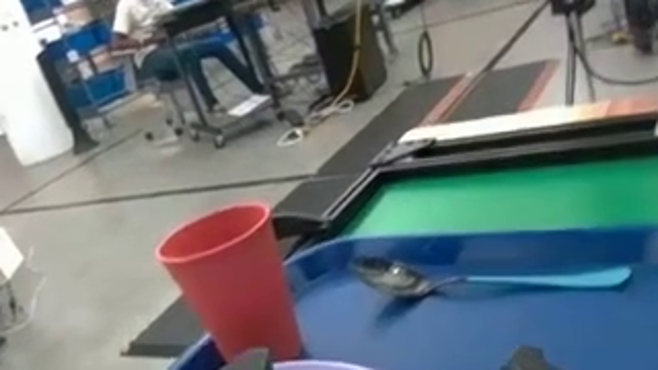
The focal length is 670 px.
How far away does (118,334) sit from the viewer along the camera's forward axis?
2.538 metres

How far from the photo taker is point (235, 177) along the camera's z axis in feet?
12.215

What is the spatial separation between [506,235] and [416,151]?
282 millimetres

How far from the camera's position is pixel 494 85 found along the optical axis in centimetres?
353.5

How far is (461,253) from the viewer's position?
530 millimetres

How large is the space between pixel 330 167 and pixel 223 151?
1.229m

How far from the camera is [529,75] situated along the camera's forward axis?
3.536 metres

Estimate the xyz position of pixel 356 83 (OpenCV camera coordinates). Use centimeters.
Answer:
(17.5, -63.4, 433.1)

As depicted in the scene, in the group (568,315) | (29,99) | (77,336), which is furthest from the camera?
(29,99)

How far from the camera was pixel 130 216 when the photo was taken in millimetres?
3828

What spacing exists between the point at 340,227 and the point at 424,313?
19.9 centimetres

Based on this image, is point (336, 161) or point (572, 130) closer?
point (572, 130)

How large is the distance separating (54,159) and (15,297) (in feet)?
8.020

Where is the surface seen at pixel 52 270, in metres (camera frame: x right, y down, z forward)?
(-1.448, 0.448, 3.440)

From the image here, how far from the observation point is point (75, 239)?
12.406ft

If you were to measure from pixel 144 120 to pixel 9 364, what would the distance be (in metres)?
3.228

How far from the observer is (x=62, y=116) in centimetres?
538.4

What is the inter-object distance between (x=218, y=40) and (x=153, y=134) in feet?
3.840

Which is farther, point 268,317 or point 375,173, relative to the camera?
point 375,173

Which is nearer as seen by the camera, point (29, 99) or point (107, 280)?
point (107, 280)

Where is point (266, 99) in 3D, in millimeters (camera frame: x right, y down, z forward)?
(-433, -575, 4681)

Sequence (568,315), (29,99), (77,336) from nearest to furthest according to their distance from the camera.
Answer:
1. (568,315)
2. (77,336)
3. (29,99)

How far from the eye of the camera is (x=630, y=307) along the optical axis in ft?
1.380
